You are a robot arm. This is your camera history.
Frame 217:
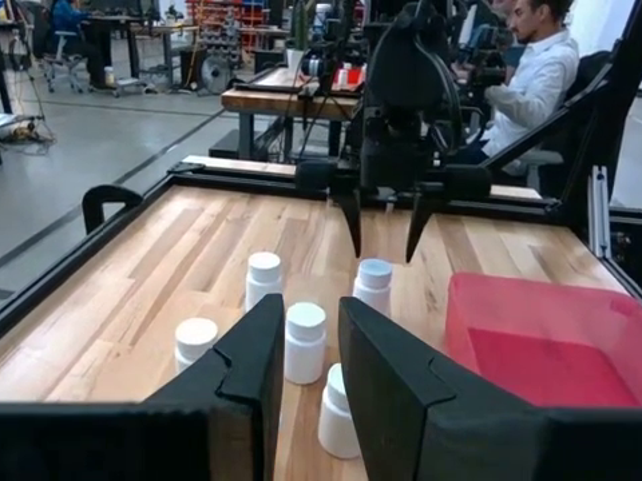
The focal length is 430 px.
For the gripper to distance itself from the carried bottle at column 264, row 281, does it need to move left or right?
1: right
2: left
1
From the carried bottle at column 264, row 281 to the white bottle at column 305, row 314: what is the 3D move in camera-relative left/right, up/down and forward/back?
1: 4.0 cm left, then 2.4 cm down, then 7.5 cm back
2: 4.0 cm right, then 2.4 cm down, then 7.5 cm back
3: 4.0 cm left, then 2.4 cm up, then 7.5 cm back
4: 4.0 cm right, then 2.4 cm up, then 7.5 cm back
2
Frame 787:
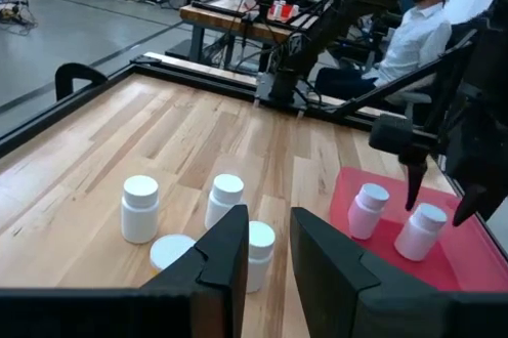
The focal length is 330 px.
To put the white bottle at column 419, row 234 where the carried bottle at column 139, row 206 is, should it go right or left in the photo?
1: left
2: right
1
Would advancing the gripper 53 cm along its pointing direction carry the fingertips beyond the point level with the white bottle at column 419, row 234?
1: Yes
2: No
1
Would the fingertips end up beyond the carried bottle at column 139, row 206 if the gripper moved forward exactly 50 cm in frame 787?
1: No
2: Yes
2
